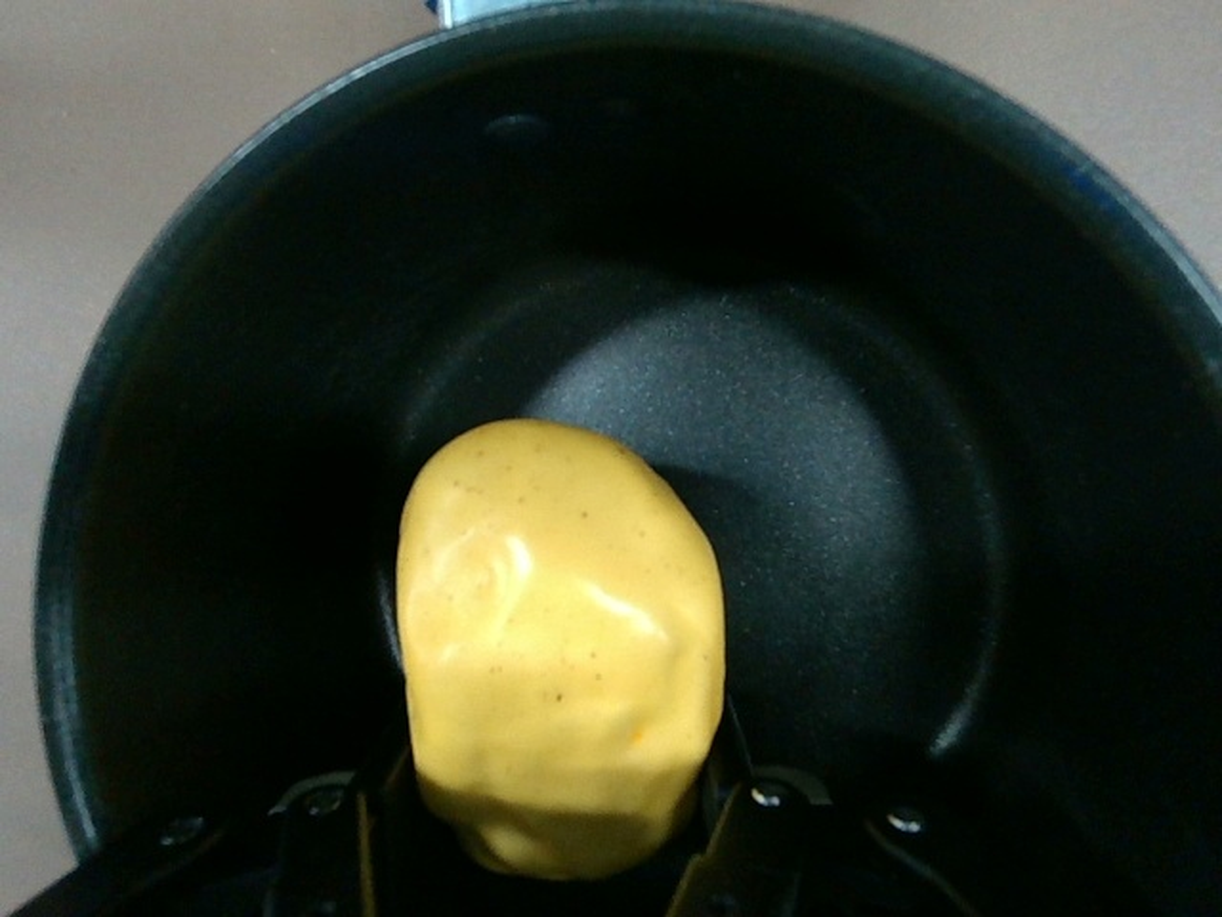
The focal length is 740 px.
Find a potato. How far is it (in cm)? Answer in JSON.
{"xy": [562, 621], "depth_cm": 12.2}
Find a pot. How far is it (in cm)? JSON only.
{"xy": [753, 243], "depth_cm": 15.5}
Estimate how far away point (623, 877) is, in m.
0.155
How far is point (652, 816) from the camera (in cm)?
13.1
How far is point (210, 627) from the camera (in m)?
0.138
